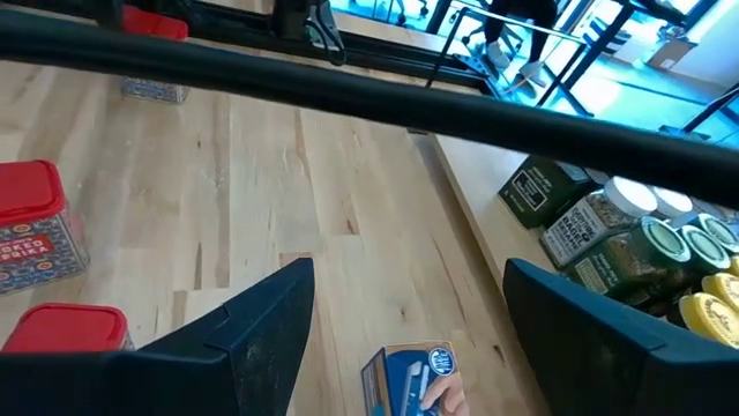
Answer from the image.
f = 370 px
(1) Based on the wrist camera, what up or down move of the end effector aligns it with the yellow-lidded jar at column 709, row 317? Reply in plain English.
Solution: You need 10.2cm down.
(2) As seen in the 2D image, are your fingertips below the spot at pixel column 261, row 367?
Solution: No.
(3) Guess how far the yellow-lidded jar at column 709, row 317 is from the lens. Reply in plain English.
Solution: Roughly 25.4cm from the viewpoint.
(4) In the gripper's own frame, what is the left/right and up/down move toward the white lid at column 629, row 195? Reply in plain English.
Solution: The sideways and vertical offset from the gripper's axis to the white lid at column 629, row 195 is 21.5cm to the right and 4.8cm down.
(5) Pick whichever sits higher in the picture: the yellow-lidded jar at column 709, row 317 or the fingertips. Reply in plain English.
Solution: The fingertips are higher in the picture.
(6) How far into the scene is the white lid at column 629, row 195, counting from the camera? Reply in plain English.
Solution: I'd estimate 33.1cm.
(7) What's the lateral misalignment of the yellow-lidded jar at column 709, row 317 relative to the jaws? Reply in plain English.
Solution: 21.8cm to the right.
